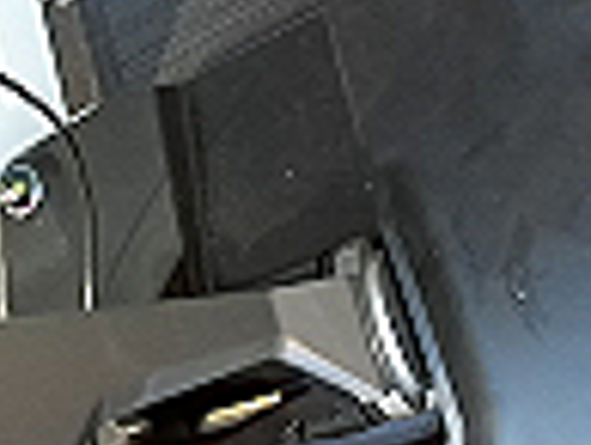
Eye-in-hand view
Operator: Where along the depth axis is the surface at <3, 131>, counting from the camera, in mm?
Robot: 723
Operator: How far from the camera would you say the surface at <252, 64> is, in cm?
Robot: 56.2
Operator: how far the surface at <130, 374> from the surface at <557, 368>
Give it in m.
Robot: 0.303
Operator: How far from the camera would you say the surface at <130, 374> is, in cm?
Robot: 16.4
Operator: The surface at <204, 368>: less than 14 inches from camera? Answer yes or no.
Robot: Yes.
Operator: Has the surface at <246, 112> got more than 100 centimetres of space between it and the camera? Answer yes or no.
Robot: No.
